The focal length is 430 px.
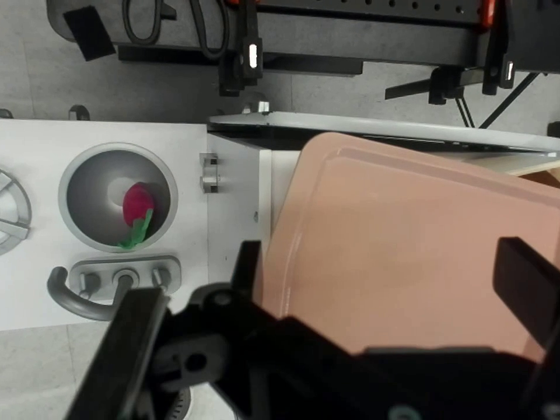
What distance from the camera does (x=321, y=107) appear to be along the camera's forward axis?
1154 millimetres

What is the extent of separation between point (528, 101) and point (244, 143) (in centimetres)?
129.0

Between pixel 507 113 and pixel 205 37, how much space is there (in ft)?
3.973

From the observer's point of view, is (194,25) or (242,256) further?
(194,25)

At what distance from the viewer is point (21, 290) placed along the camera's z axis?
64.8cm

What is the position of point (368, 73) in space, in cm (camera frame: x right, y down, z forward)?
(24.7, -37.8, 117.4)

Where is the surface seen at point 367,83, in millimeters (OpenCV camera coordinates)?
(244, -353, 1177)

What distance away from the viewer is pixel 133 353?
9.4cm

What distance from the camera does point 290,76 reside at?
1.121 meters

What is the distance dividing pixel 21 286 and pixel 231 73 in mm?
460

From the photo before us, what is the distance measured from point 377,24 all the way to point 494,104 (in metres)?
1.009

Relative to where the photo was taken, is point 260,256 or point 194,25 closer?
point 260,256

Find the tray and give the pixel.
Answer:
[396, 228]

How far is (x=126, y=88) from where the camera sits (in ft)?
3.381

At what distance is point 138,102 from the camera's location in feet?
3.423

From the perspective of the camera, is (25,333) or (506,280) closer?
(506,280)

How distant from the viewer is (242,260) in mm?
139

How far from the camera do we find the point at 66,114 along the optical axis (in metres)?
1.020
